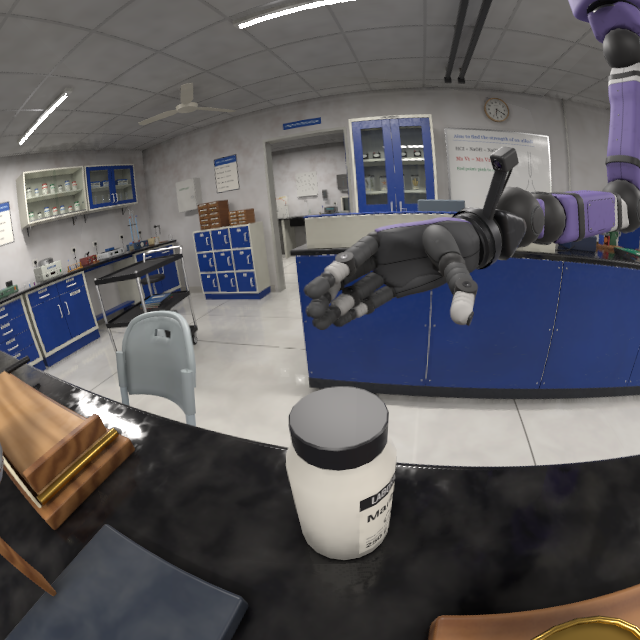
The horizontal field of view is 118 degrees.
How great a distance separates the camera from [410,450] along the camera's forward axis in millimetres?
1396

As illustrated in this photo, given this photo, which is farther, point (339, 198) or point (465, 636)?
point (339, 198)

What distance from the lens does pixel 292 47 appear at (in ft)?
5.900

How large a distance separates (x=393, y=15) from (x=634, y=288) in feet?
7.520

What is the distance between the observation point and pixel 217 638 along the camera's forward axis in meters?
0.114

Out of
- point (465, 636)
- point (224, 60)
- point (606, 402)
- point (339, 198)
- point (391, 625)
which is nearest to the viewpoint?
point (465, 636)

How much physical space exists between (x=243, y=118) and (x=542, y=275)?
3.891 meters

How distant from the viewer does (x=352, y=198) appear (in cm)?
348.9

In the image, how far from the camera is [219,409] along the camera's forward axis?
72.45 inches

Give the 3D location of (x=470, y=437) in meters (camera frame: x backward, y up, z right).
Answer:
(-1.404, -0.610, 0.781)

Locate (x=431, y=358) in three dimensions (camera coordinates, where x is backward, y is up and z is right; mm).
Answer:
(-1672, -218, 631)

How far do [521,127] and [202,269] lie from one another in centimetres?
446.0

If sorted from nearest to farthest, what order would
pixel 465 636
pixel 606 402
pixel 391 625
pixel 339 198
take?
pixel 465 636
pixel 391 625
pixel 606 402
pixel 339 198

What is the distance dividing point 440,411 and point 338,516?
1678 millimetres

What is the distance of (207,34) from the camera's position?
1391mm

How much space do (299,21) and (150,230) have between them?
13.568 ft

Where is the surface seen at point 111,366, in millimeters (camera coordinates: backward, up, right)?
(-2466, -441, -1977)

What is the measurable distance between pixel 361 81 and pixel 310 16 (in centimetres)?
147.0

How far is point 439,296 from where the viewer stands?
153.2cm

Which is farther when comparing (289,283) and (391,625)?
(289,283)

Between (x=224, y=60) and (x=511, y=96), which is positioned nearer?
(x=224, y=60)

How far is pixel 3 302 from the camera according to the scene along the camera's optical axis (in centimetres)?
187.8

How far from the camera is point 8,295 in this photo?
2047mm
